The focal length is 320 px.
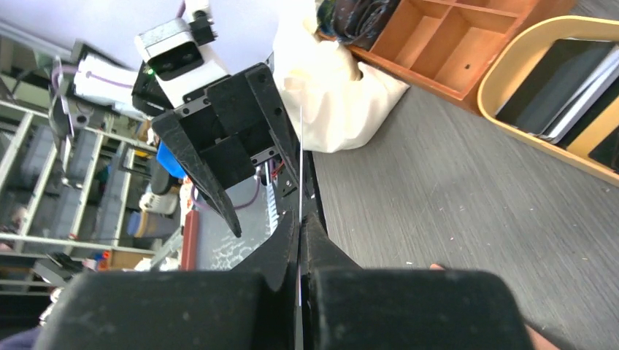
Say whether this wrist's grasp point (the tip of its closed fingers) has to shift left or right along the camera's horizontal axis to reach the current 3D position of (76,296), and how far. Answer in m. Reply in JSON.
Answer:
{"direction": "left", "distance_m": 0.021}

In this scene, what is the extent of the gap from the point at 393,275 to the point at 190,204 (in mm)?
965

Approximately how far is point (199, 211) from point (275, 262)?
2.826 ft

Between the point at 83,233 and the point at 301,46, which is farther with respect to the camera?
the point at 83,233

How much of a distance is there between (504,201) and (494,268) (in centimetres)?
6.4

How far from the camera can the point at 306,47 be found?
0.53m

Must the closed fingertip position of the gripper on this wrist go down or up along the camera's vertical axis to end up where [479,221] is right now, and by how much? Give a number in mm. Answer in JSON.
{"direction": "down", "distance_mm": 24}

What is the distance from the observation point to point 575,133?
0.846 feet

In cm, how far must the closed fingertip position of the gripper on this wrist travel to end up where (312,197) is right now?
37.8

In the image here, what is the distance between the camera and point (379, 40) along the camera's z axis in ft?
1.41

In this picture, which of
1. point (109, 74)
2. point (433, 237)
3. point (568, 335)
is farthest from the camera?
point (109, 74)

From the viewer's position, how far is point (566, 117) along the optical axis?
0.26m

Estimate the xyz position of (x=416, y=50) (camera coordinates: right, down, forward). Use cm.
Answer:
(15.2, -17.6, 43.0)

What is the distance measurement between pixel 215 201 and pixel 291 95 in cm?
21.9

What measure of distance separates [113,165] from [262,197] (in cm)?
410.1

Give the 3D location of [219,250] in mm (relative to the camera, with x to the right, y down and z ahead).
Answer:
(-201, 166, 732)

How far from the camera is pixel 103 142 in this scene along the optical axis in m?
4.13

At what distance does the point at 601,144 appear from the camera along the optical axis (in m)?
0.24

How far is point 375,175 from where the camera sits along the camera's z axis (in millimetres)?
436

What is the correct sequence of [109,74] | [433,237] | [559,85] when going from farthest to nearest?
1. [109,74]
2. [433,237]
3. [559,85]

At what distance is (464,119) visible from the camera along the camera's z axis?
1.167ft

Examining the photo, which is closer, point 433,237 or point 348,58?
point 433,237

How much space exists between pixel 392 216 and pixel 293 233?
1.019 ft

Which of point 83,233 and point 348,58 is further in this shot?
point 83,233

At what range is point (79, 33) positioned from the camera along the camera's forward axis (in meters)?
0.66

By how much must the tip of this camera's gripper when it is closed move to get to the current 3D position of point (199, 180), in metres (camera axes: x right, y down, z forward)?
(-0.088, -0.017, 0.121)

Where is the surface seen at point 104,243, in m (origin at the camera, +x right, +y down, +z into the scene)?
(-2.270, 0.732, 3.521)
